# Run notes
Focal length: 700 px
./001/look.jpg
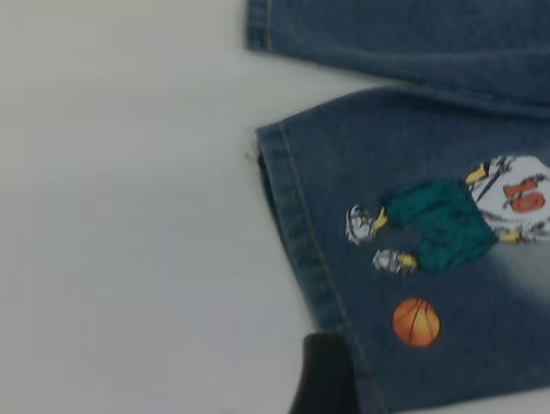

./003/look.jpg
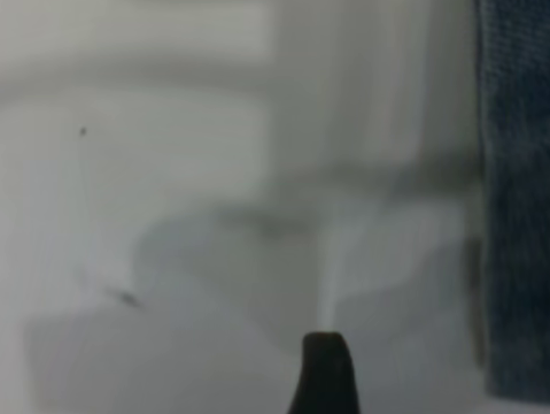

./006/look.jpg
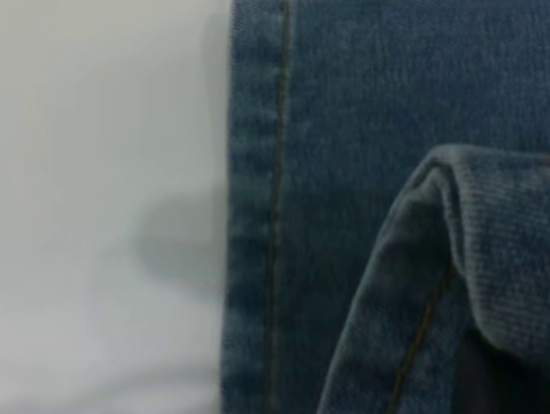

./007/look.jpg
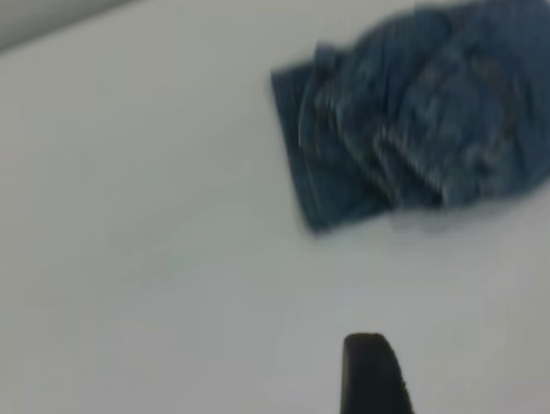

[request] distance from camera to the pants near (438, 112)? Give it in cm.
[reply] around 56.3 cm
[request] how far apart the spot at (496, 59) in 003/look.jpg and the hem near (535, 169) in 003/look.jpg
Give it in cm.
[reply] around 2.0 cm
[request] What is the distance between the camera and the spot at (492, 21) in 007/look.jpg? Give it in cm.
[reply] around 62.1 cm
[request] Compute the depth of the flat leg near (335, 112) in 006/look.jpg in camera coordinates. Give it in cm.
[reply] around 18.6 cm
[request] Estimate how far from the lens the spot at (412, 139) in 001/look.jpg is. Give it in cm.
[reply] around 45.9 cm
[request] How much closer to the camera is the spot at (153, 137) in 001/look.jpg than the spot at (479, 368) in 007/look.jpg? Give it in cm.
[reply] 8.9 cm
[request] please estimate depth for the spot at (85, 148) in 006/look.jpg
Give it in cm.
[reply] around 19.1 cm
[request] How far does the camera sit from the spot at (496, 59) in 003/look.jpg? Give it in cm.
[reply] around 11.8 cm
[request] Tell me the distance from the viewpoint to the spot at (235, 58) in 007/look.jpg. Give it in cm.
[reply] around 69.4 cm
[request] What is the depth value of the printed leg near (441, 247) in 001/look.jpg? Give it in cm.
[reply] around 42.6 cm
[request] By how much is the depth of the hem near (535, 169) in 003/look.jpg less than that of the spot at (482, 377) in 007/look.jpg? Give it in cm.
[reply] 40.9 cm
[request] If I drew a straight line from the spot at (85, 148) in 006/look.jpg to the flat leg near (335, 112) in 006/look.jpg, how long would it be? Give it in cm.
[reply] around 6.8 cm
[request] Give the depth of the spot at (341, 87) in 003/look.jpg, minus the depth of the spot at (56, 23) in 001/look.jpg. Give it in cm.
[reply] -36.9 cm
